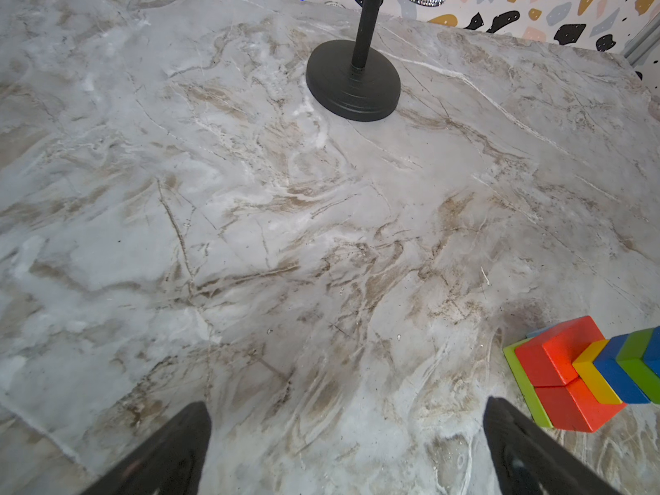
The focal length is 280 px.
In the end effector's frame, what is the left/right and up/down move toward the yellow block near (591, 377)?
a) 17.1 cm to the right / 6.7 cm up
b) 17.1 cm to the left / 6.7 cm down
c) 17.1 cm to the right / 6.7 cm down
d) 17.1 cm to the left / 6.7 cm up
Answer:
c
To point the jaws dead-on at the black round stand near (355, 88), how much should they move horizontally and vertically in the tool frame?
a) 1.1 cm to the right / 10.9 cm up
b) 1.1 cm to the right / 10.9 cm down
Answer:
a
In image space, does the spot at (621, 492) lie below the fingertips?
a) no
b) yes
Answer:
b
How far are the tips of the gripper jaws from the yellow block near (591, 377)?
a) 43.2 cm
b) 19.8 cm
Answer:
b
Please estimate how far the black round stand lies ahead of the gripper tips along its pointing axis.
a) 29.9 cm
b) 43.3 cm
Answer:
a
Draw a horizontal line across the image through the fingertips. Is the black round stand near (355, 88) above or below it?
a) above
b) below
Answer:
a
